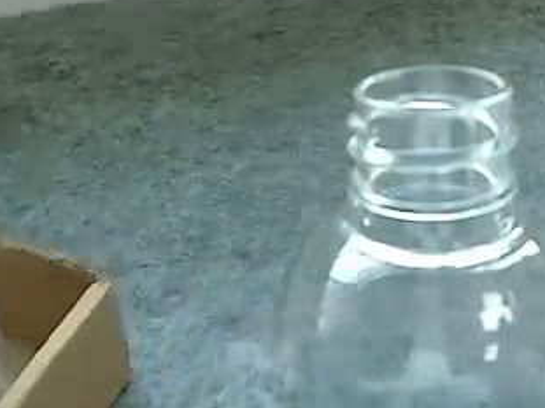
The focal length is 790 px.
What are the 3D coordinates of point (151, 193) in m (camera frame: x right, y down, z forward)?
(-0.047, -0.004, 0.320)

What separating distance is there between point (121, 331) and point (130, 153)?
0.396 feet

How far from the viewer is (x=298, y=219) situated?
0.300 m

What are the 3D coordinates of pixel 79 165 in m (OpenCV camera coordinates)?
(-0.078, -0.015, 0.337)

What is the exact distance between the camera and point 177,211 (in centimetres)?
31.0

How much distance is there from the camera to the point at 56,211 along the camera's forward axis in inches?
12.46

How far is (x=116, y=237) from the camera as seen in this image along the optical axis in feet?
0.992

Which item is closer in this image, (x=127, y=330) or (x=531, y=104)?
(x=127, y=330)

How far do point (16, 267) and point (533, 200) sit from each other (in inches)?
7.28

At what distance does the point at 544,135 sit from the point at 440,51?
0.079 m

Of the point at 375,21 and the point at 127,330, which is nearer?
the point at 127,330

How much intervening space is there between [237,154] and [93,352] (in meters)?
0.131

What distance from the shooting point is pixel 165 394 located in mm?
246

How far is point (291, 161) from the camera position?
327 millimetres

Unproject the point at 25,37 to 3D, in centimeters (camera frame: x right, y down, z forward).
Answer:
(-12.2, -8.2, 41.8)

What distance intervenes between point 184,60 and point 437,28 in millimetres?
126

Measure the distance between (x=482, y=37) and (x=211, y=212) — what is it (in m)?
0.175

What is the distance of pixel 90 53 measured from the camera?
40.3cm

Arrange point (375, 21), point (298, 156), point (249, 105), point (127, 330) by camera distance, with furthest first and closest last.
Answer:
point (375, 21) → point (249, 105) → point (298, 156) → point (127, 330)

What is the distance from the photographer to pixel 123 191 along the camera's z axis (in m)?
0.321

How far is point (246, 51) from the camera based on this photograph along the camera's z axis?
1.298 feet

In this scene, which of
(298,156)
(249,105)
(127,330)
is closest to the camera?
(127,330)

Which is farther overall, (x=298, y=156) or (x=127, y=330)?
(x=298, y=156)
